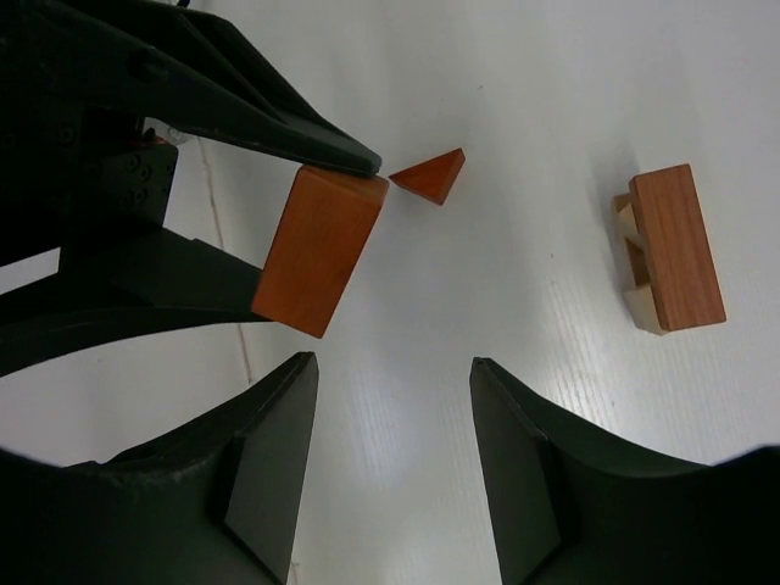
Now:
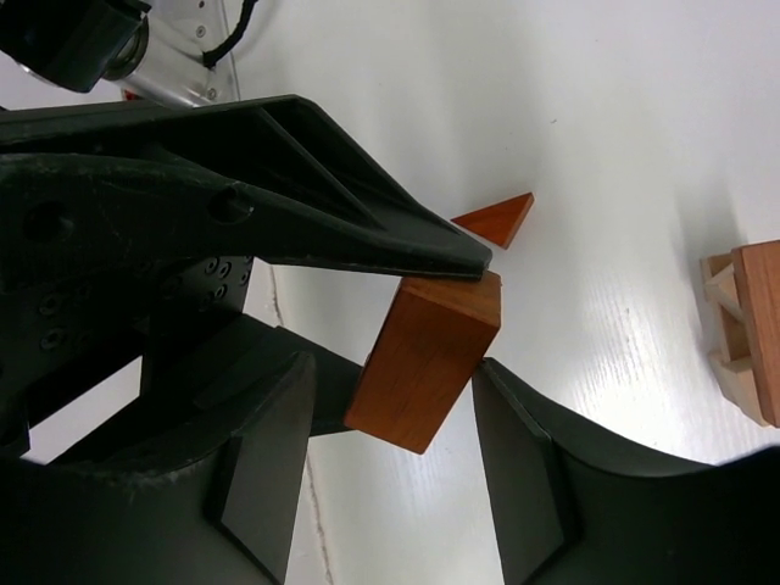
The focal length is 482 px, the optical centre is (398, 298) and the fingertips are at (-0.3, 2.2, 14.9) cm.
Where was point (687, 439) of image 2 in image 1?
[608, 369]
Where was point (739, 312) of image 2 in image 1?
[639, 239]
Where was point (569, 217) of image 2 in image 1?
[498, 173]
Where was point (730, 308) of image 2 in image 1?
[633, 238]
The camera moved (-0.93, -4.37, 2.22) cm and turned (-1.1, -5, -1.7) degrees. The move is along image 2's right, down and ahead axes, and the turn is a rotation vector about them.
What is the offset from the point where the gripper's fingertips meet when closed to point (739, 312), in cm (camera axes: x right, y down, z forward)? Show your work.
In image 1: (639, 239)
Lens distortion: small
Corrected for the turn = (639, 239) rotated by (1.1, 5, 1.7) degrees = (697, 235)
Shift in y = 235 - 312 = -77 px
Pixels from centre = 235 - 298 = -63 px
Depth = (focal length · move down - pixels from centre · move ahead) / shift = (482 · (-4.37) - (-63) · 2.22) / (-77) = (-2106.34 - (-139.86)) / (-77) = -1966.48 / (-77) = 25.5 cm
Right of the camera ≈ 18.3 cm
Down from the camera ≈ 0.8 cm
Offset = (right, down, depth) - fingertips = (18.3, 0.8, 25.5) - (-0.3, 2.2, 14.9) = (18.6, -1.4, 10.6) cm
Is that point where the fingertips would close? no
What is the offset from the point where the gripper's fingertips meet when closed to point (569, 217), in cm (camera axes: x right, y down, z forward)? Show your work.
In image 1: (498, 173)
Lens distortion: small
Corrected for the turn = (498, 173) rotated by (1.1, 5, 1.7) degrees = (547, 164)
Shift in y = 164 - 217 = -53 px
Pixels from centre = 164 - 298 = -134 px
Depth = (focal length · move down - pixels from centre · move ahead) / shift = (482 · (-4.37) - (-134) · 2.22) / (-53) = (-2106.34 - (-297.48)) / (-53) = -1808.86 / (-53) = 34.1 cm
Right of the camera = (x - centre x) · depth / focal length = (569 - 398) · 34.1 / 482 = 12.1 cm
Down from the camera = (y - centre y) · depth / focal length = (217 - 298) · 34.1 / 482 = -5.7 cm
Offset = (right, down, depth) - fingertips = (12.1, -5.7, 34.1) - (-0.3, 2.2, 14.9) = (12.4, -7.9, 19.2) cm
Is that point where the fingertips would close? no
